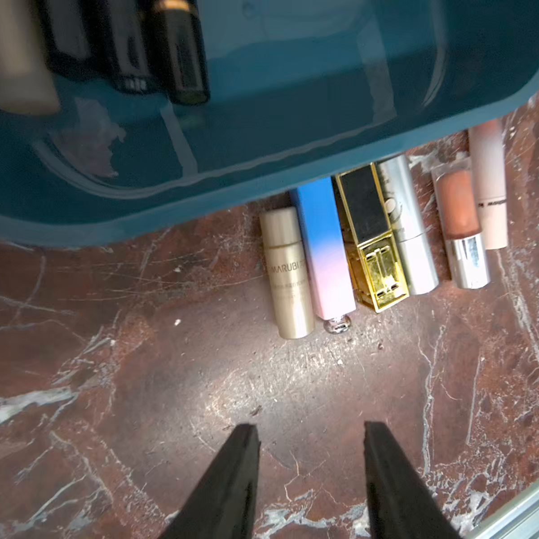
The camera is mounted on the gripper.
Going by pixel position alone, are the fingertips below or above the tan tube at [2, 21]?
below
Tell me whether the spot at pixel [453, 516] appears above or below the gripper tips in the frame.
below
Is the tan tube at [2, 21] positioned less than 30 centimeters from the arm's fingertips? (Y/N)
Y
